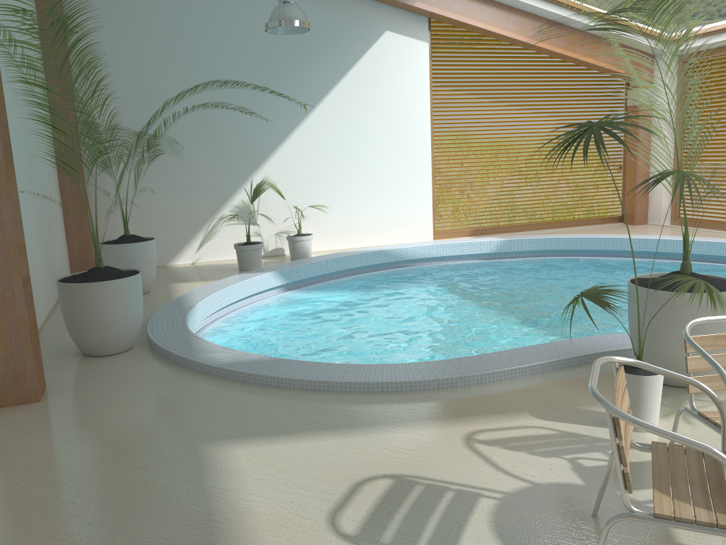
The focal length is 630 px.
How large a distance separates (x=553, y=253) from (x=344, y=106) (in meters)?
4.16

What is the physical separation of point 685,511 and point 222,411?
2.70 meters

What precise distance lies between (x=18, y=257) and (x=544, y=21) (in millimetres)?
9278

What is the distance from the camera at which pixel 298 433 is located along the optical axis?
3.58 metres

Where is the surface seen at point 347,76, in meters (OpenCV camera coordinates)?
(-0.25, -3.07, 9.90)

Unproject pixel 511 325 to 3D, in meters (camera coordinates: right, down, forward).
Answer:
(1.53, 0.54, 6.48)

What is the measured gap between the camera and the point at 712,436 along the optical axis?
131 inches

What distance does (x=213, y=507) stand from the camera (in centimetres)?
285

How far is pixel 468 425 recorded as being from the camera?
3583 millimetres

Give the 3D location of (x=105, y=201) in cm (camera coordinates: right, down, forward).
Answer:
(-371, -102, 906)

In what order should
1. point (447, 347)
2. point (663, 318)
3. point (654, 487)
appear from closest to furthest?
point (654, 487), point (663, 318), point (447, 347)

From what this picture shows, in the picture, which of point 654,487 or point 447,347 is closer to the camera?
point 654,487

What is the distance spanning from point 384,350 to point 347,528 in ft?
10.5

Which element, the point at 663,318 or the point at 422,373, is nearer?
the point at 663,318

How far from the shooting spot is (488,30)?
33.5 feet

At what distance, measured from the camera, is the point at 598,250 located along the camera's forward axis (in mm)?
10145

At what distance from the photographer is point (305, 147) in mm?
9870

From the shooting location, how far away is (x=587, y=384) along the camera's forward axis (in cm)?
411

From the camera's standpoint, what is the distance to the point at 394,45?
10.1m

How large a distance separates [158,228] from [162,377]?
5193 millimetres

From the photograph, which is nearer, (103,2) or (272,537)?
(272,537)

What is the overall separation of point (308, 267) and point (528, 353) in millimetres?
4698

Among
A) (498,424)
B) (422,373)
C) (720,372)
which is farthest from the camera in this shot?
(422,373)
